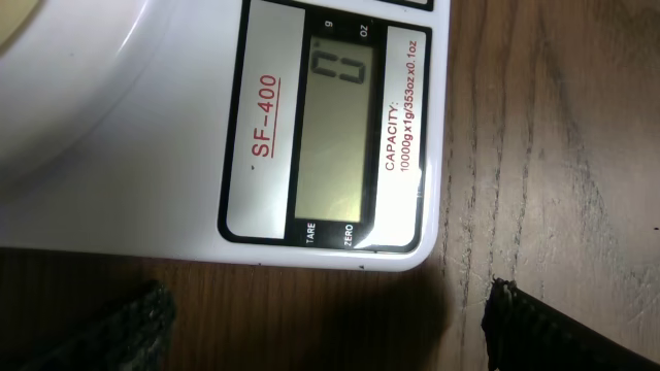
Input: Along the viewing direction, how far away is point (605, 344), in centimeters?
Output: Somewhere near 6.2 cm.
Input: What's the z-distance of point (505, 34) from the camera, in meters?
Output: That's 0.122 m.
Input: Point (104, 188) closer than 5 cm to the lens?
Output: No.
